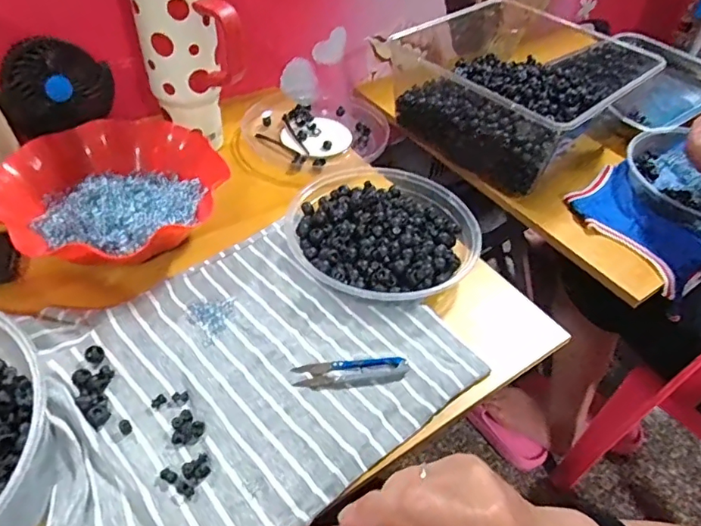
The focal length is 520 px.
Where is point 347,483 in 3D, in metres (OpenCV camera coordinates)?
(-0.002, 0.168, 0.393)

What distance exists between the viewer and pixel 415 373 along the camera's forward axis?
0.468 metres

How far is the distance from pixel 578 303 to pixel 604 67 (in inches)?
18.71

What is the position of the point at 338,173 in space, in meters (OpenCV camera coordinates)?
(-0.015, -0.109, 0.637)

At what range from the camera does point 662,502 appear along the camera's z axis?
0.953 m

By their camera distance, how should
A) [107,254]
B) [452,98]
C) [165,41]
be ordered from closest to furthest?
1. [107,254]
2. [165,41]
3. [452,98]

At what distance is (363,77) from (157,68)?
43.6 centimetres

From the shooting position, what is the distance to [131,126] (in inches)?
24.76

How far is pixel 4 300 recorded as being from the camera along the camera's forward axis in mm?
501

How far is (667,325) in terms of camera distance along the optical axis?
0.699 meters

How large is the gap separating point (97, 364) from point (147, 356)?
0.041m

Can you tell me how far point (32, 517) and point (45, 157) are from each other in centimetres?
38.9

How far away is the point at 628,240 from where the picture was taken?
2.234ft

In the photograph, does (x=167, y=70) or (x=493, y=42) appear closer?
(x=167, y=70)

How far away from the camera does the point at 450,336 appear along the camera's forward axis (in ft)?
1.636

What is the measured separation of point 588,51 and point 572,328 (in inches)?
21.30

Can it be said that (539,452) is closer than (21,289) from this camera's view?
No

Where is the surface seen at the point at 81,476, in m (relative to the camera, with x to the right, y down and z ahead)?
(-0.198, 0.157, 0.383)

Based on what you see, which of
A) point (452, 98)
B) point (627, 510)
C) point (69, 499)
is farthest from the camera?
point (627, 510)

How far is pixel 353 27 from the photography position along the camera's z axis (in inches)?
34.40

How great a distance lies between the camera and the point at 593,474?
972mm

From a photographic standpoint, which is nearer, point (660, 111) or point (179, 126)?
point (179, 126)

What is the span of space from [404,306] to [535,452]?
2.004 ft
